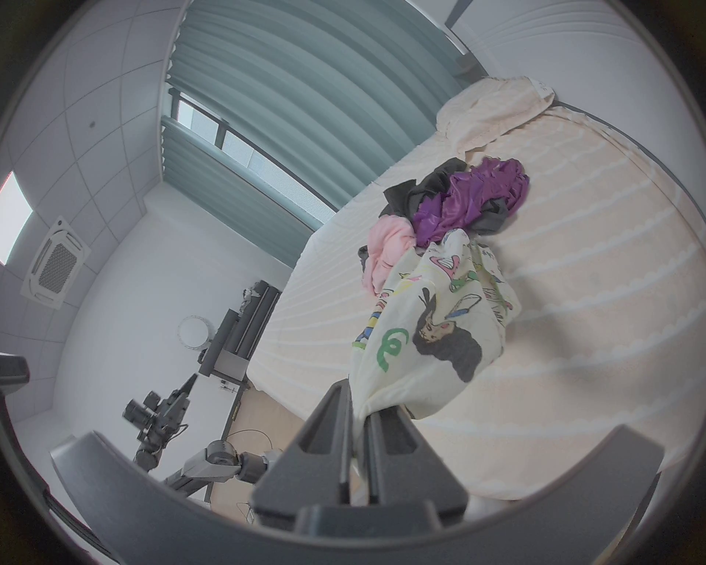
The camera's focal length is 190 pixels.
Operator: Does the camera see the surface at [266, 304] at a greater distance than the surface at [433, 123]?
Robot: yes
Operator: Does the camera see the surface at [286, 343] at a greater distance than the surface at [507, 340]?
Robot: yes
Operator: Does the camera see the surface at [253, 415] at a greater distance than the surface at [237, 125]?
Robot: yes
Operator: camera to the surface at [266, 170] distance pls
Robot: About 1.84 metres from the camera.
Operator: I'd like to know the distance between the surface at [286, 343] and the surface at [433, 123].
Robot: I get 1.74 metres.
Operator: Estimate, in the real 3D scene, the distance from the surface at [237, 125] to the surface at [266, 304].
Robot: approx 2.38 metres
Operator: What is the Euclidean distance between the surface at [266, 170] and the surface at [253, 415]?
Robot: Around 3.02 metres, point to point.
